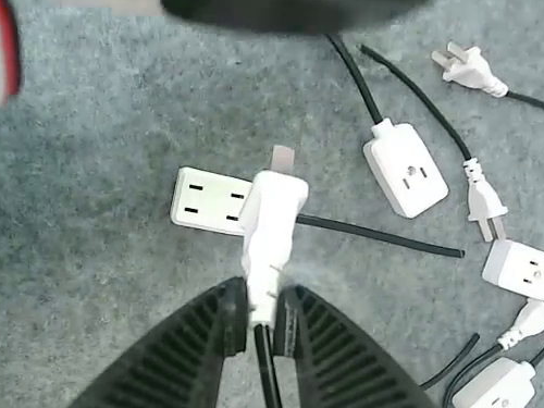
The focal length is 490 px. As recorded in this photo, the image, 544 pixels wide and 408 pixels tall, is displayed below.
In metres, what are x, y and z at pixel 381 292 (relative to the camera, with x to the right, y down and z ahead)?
(0.068, 0.055, 0.302)

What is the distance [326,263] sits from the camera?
0.961ft

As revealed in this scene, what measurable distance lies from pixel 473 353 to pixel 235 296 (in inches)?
10.07

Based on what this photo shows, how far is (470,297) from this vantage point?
315mm

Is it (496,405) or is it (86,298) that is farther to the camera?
(496,405)

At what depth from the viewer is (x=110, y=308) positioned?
0.271 metres

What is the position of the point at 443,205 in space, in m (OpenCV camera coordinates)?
(0.108, 0.001, 0.305)

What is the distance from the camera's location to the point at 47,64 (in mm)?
253

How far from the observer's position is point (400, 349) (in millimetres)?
308

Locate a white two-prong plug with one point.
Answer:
(271,217)

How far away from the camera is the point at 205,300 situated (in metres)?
0.120

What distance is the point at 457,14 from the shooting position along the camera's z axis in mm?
294

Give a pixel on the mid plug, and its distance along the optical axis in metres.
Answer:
[482,207], 0.294 metres

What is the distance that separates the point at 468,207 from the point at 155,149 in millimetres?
195

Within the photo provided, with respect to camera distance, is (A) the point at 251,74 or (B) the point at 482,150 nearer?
(A) the point at 251,74

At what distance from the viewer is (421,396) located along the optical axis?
8.8 centimetres

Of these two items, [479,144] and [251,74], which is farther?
[479,144]

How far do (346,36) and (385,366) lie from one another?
22.6 centimetres

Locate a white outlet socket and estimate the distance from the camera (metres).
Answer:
(206, 200), 0.255 metres

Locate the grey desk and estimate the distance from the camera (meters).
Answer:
(69, 195), 0.261 meters

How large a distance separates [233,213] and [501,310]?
19.6 cm
